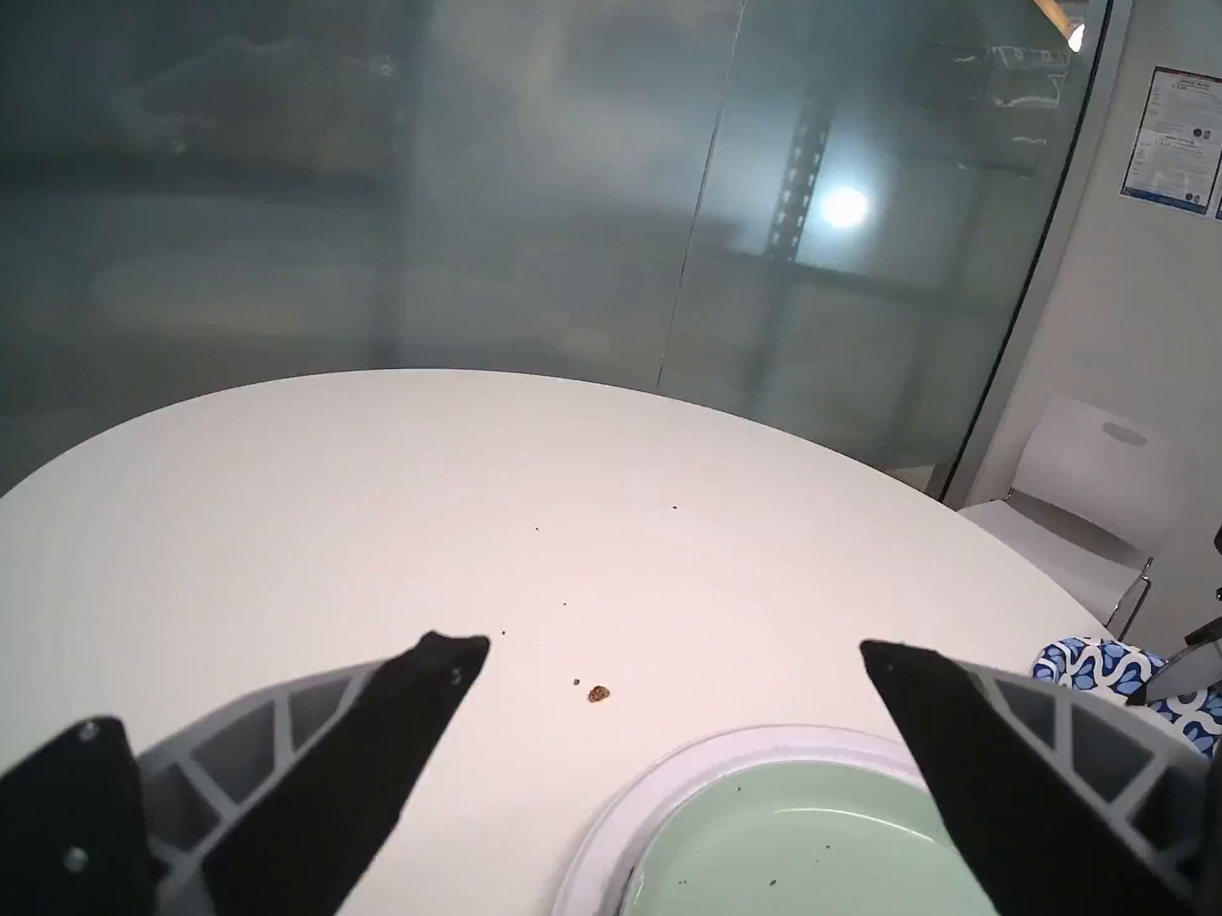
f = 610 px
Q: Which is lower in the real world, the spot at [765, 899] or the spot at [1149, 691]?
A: spot at [765, 899]
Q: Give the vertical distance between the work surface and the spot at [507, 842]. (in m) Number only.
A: 0.000
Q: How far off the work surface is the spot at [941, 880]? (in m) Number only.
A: 0.017
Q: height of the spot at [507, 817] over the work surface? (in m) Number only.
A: 0.000
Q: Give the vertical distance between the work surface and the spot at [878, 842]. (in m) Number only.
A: 0.019
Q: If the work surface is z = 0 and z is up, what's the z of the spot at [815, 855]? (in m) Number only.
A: 0.017
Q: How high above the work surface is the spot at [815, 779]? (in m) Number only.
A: 0.030
